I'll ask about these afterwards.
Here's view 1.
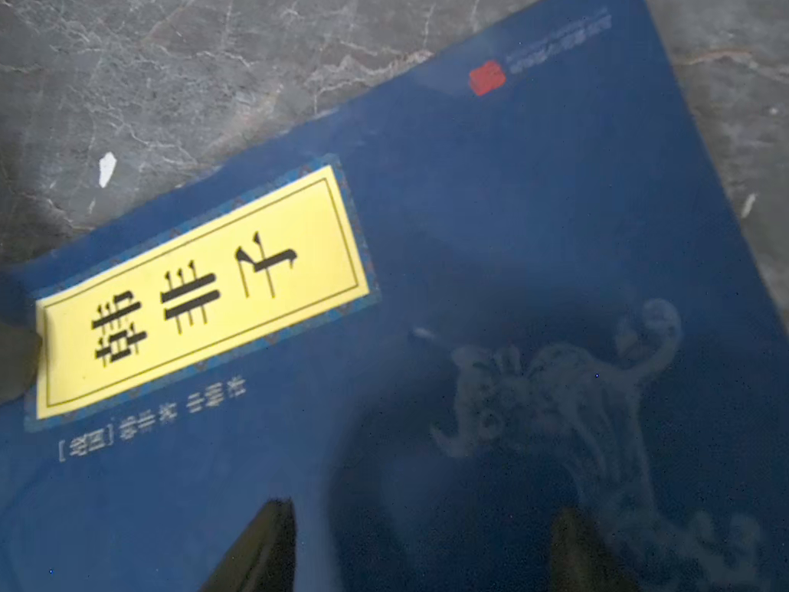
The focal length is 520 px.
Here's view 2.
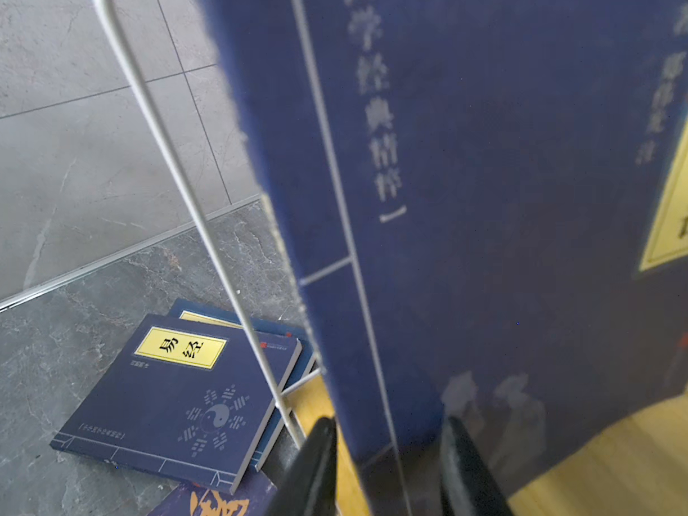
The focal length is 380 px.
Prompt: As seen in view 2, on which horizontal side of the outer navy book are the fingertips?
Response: Left.

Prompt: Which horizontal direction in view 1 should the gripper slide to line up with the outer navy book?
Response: Right.

